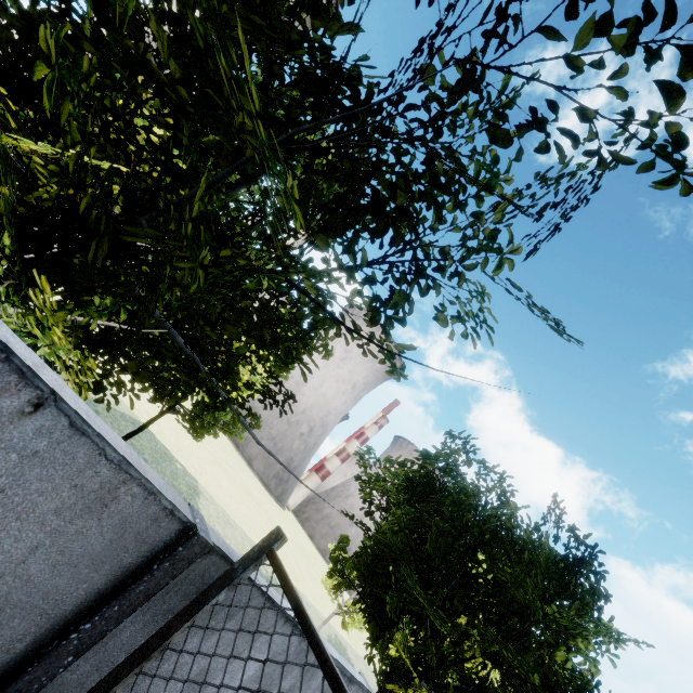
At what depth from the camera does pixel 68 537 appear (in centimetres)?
147

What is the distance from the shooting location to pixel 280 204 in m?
2.06

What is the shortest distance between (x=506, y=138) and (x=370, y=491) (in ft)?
35.4

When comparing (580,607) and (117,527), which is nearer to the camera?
(117,527)

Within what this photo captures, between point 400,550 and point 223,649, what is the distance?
357 inches

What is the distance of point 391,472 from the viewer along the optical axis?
11305 millimetres

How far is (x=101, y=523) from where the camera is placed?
1522 mm

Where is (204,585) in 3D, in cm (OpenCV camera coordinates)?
(-78, 131, 190)

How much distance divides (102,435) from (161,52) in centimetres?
232

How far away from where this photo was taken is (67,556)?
4.86 feet

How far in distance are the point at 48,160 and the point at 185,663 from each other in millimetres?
4367

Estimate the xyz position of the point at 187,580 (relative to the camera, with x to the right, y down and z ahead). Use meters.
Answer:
(-0.84, 1.24, 1.84)

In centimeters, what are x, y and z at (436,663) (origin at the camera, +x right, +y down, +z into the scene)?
(219, 768, 840)

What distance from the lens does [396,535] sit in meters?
11.3

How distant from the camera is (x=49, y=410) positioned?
1.31 meters

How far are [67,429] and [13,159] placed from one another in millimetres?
3716

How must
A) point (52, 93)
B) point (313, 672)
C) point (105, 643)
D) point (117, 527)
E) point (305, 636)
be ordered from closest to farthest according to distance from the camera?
point (305, 636)
point (117, 527)
point (105, 643)
point (52, 93)
point (313, 672)

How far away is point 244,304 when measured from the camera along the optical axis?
455 centimetres

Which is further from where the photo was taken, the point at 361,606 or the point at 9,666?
the point at 361,606

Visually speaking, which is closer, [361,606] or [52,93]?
[52,93]

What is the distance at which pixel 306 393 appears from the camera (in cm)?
7769

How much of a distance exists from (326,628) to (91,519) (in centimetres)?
3549

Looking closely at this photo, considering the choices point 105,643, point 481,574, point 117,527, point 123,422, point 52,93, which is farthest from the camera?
point 123,422
